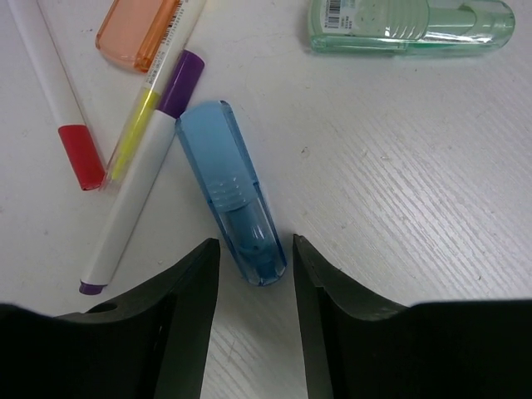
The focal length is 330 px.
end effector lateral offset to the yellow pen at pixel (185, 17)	0.032 metres left.
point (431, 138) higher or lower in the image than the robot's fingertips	Higher.
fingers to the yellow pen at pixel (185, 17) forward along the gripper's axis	0.080 metres.
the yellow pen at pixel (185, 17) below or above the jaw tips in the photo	Above.
